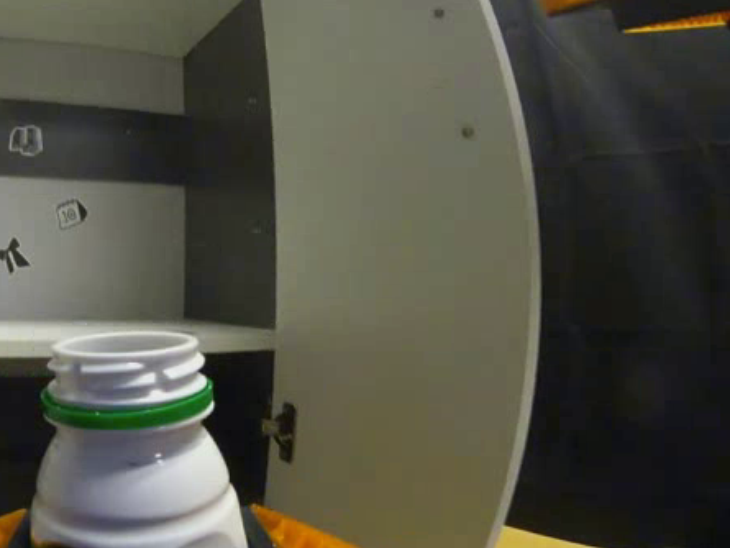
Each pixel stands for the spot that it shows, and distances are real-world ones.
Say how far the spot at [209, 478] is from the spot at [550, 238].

144.3 centimeters

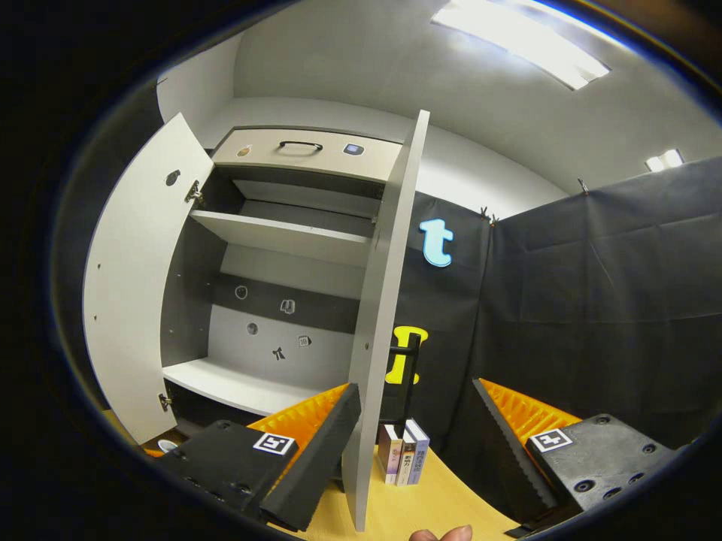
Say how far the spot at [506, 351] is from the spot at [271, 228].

105.6 centimeters

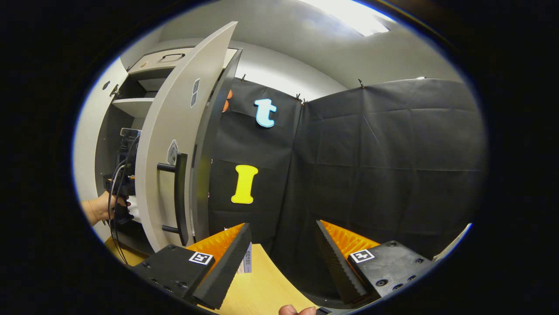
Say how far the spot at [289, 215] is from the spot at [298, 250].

34.3 centimeters

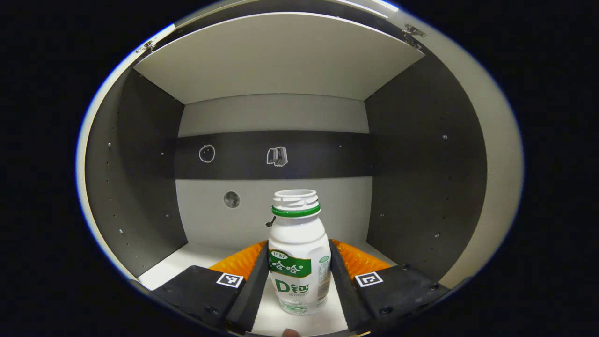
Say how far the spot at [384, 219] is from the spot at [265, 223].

26.4 centimeters

